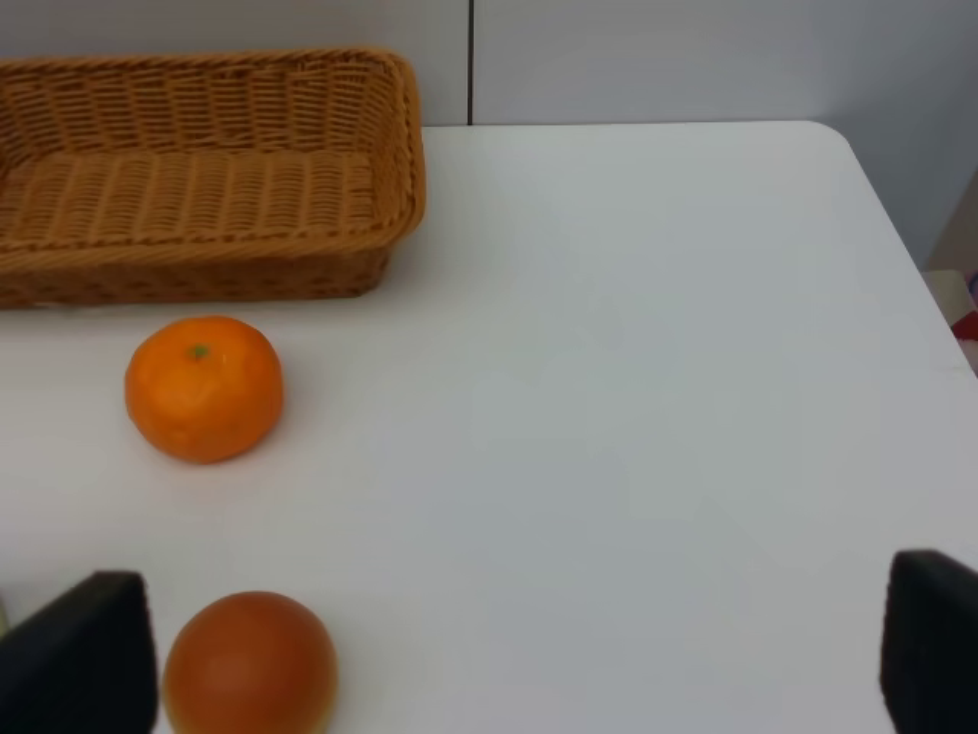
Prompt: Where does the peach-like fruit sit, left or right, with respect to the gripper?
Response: Left.

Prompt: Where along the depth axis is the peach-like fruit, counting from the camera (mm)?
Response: ~327 mm.

